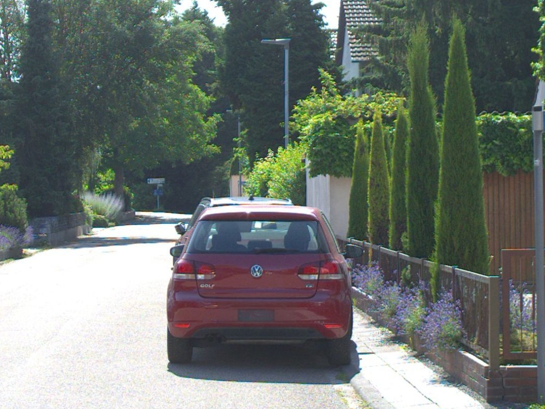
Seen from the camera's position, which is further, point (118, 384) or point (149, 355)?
point (149, 355)

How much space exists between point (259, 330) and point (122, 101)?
170 ft

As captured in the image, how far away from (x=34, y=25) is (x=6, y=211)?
58.3 ft

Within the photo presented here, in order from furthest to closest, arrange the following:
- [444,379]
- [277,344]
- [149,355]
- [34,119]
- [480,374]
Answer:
[34,119], [149,355], [277,344], [444,379], [480,374]

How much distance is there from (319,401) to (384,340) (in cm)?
542

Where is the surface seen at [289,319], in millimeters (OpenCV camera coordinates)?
(155, 1018, 15823)

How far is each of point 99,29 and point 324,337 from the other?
162 feet

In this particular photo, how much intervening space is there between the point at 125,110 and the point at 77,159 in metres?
5.91

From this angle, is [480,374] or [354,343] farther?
[354,343]

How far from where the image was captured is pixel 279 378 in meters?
15.5

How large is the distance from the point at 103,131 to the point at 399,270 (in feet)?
155

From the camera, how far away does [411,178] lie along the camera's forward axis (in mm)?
20234

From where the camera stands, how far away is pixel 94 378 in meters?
15.2

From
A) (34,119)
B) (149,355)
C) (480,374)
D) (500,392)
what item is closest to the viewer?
(500,392)

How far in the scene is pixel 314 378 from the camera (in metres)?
15.6

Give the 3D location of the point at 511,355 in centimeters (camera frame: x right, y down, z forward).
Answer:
(176, 110, 1314)

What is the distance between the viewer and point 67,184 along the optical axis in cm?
6206

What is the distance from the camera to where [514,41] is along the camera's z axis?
5247 centimetres

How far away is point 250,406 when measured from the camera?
13.4 meters

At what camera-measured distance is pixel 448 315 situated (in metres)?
15.8

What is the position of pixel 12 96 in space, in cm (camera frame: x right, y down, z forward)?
(-908, -373, 6144)

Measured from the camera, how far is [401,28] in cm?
6720

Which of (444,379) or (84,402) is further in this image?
(444,379)
